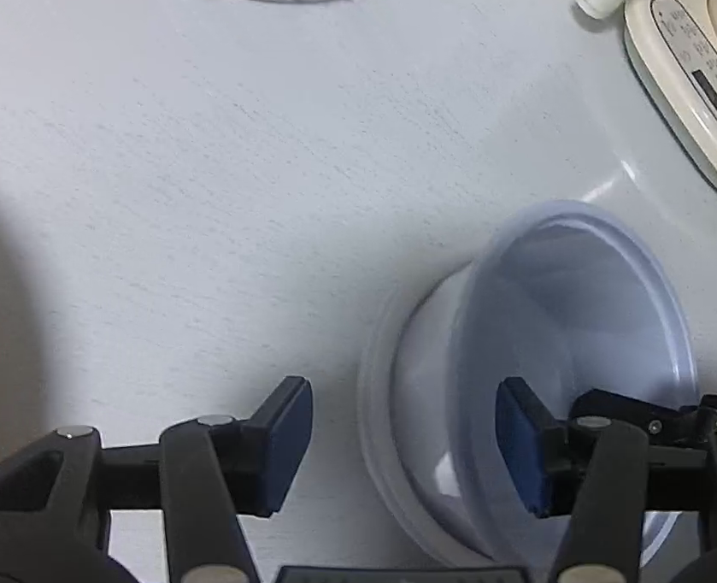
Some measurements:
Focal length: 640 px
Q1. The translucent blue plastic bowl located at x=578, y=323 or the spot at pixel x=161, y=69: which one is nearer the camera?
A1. the translucent blue plastic bowl located at x=578, y=323

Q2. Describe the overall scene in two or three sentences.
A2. A dark two-fingered gripper is reaching over a pale, lightly scuffed surface, with one finger inside a tilted, bluish-white bowl and the other outside it. A cream-colored device with a panel of markings is partly visible in the top right corner. A blurry brownish shape shows at the left edge.

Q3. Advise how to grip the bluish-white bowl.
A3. Pinch its wall gently near the rim, with one finger inside and one outside.

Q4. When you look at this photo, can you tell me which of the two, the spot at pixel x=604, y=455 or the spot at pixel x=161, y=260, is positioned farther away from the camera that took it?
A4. the spot at pixel x=161, y=260

